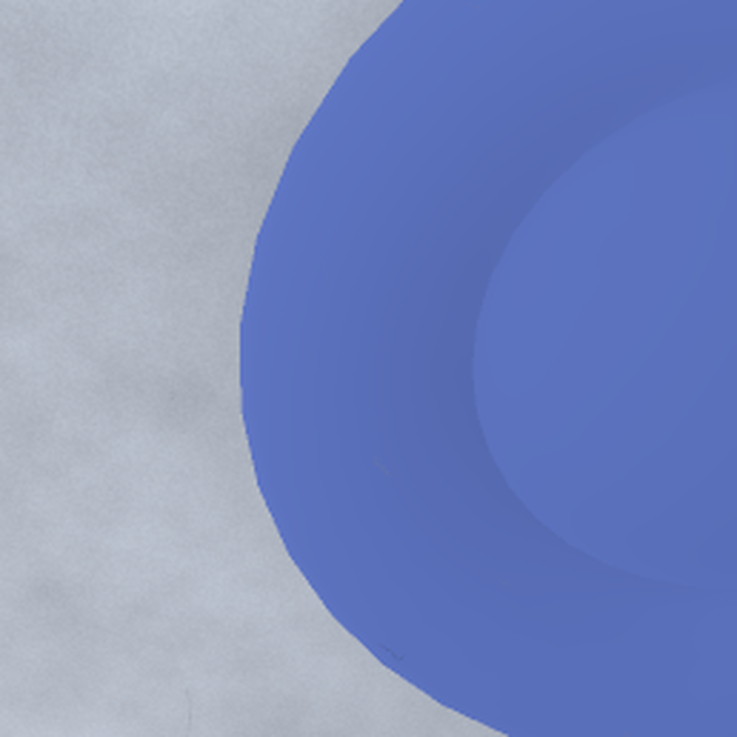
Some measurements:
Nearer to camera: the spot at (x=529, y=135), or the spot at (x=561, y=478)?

spot at (x=529, y=135)

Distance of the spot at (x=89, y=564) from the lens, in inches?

10.1

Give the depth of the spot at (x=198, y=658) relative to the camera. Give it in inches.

10.6

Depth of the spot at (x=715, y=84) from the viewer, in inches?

7.6

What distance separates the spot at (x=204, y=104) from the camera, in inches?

8.0

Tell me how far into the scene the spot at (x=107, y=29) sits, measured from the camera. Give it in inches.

7.7

